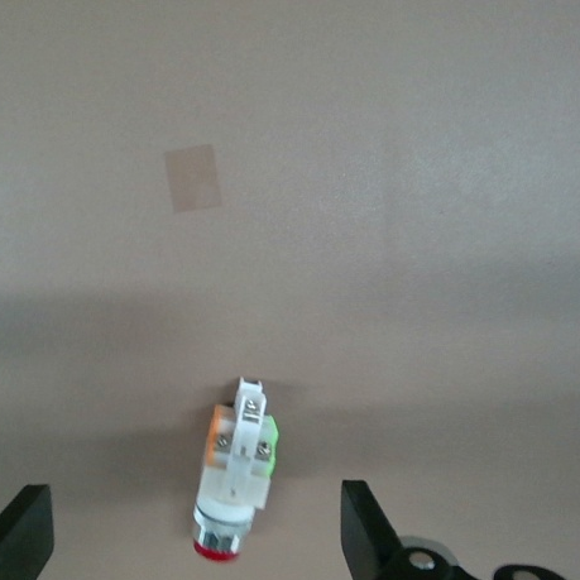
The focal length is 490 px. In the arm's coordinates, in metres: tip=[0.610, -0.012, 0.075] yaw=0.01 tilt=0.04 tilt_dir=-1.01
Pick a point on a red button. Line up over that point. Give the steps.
Red button: at (238, 470)
Where the gripper would land: (206, 412)
Offset right in the picture: about 0.014 m
Offset up in the picture: about -0.017 m
Picture right, in the arm's axes = (cos(yaw), sin(yaw)) = (cos(0.01), sin(0.01)) = (1.000, 0.010)
Picture up, in the arm's axes = (-sin(yaw), cos(yaw)) = (-0.010, 1.000)
Move = offset right * picture right + offset up * picture up = 0.014 * (1.000, 0.010) + (-0.017) * (-0.010, 1.000) = (0.014, -0.017) m
New position = tip + move = (0.610, -0.012) + (0.014, -0.017) = (0.624, -0.029) m
Distance to move = sqrt(0.014^2 + (-0.017)^2) = 0.022 m
Lined up to begin with (within 0.02 m)? 0.022 >= 0.02, so no
